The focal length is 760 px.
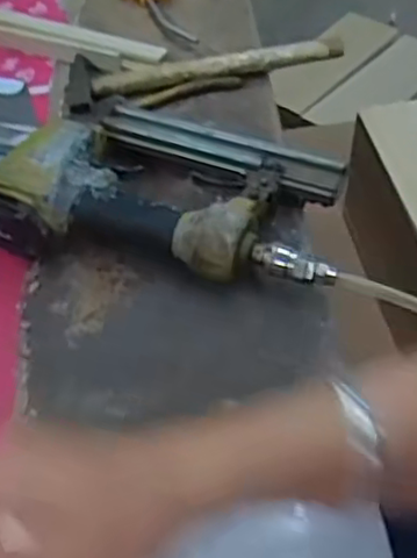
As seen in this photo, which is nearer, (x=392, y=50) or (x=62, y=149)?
(x=62, y=149)

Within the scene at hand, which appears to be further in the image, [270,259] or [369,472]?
[270,259]

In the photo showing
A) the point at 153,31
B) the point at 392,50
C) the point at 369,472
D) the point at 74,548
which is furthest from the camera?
the point at 392,50

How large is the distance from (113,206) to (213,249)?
0.274ft

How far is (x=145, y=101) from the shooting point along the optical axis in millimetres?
662

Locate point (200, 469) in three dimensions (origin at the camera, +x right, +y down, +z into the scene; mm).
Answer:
(-3, 78, 322)

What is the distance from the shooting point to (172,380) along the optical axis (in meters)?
0.50

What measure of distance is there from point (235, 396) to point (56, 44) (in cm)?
41.1

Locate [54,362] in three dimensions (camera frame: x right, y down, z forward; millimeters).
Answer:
(-103, 55, 514)

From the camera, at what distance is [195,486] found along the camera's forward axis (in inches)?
12.54

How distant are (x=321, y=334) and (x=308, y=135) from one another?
1.908ft

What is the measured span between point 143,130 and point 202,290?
0.490ft

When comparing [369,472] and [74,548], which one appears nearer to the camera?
[74,548]

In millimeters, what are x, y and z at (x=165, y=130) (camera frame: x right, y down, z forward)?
(-34, -118, 604)

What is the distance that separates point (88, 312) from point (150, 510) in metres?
0.24

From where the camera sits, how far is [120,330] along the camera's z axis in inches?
20.33

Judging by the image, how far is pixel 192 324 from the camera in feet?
1.69

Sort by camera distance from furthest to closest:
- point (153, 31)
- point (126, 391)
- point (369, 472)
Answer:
point (153, 31), point (126, 391), point (369, 472)

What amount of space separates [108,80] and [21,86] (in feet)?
0.29

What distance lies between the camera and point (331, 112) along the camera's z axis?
4.100 feet

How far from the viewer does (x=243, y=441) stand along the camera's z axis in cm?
33.2

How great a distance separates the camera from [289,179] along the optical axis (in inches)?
22.18

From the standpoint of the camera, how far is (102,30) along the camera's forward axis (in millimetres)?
739
